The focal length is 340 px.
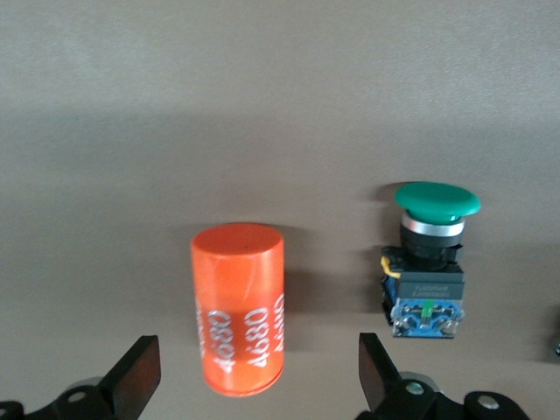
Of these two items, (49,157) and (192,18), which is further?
(49,157)

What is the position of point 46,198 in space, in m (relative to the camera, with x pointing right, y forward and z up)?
(-0.135, 0.192, 0.009)

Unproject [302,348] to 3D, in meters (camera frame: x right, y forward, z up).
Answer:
(0.012, 0.216, -0.086)

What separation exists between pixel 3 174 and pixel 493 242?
0.278m

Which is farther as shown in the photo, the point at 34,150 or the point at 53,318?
the point at 53,318

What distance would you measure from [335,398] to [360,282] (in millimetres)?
88

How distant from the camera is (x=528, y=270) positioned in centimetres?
19.3

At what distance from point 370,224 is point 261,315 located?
77 millimetres

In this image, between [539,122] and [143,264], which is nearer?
[539,122]

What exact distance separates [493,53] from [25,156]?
246 millimetres

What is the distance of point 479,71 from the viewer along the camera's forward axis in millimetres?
162

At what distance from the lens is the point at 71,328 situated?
21.8cm

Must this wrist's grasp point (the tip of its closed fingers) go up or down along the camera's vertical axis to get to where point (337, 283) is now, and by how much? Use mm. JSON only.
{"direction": "up", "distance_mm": 21}

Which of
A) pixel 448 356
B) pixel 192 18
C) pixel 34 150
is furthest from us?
pixel 448 356

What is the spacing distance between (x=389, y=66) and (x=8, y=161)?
0.687 ft

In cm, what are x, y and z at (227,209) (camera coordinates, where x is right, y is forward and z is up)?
(-3.1, 19.0, 0.2)

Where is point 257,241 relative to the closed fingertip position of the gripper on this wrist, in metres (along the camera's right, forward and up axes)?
(-0.002, 0.005, 0.048)

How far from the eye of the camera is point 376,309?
0.205 meters

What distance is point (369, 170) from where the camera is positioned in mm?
180

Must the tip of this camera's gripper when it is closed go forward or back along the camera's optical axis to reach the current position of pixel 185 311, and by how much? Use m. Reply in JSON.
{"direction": "forward", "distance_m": 0.047}

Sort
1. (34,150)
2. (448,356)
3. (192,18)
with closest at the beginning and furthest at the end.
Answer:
(192,18)
(34,150)
(448,356)

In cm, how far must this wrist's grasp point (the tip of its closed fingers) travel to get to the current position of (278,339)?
1.8

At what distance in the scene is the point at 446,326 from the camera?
177 mm

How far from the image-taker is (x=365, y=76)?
0.542 feet

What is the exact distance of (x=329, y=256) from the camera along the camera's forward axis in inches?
7.72

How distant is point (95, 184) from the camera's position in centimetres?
18.8

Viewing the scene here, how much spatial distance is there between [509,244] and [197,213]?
177 mm
